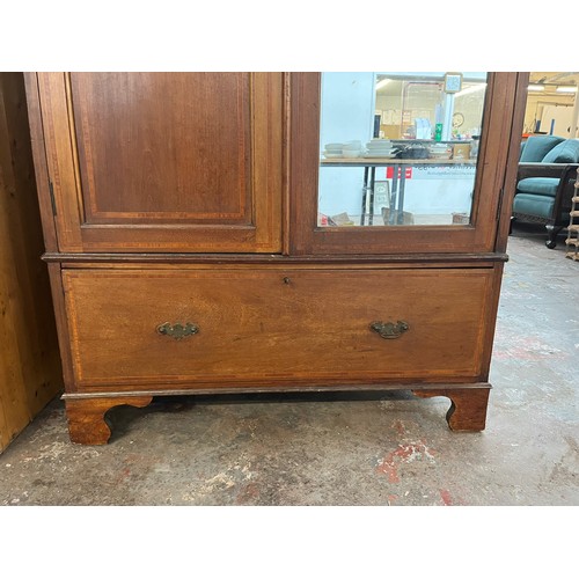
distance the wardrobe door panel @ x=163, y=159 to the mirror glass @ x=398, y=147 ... 2.1 feet
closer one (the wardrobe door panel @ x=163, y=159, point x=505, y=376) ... The wardrobe door panel @ x=163, y=159
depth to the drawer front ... 5.9 feet
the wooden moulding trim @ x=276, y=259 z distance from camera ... 5.7 feet
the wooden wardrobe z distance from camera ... 5.7 feet
